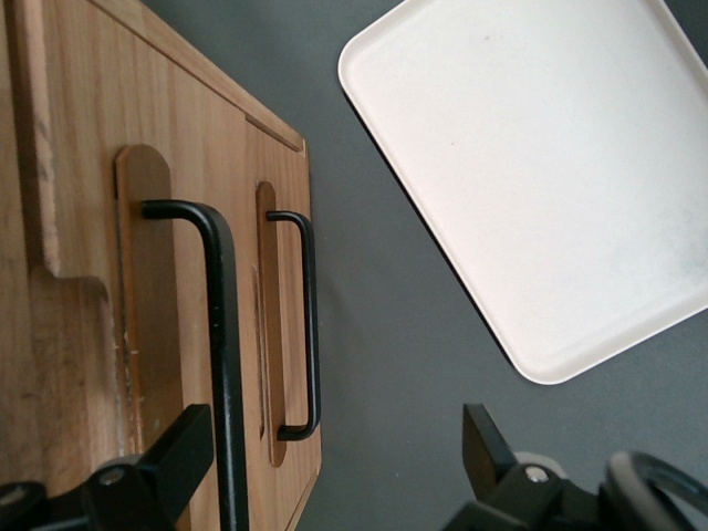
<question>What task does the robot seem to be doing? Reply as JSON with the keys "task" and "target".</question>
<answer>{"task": "reaching to grasp a handle, perhaps to open the cabinet", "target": "black handle on the wooden cabinet"}</answer>
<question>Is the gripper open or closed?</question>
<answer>Open.</answer>
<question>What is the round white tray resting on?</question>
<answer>The tray is rectangular, on a grey surface.</answer>
<question>How far would I have to move to get from the spot at pixel (308, 332) to point (633, 375) in a straight line (cm)?</question>
<answer>31.1</answer>
<question>distance from camera to the spot at pixel (308, 332) (cm)?</question>
<answer>30.2</answer>
<question>Let me know the depth of point (165, 309). I need it in cm.</question>
<answer>17.2</answer>
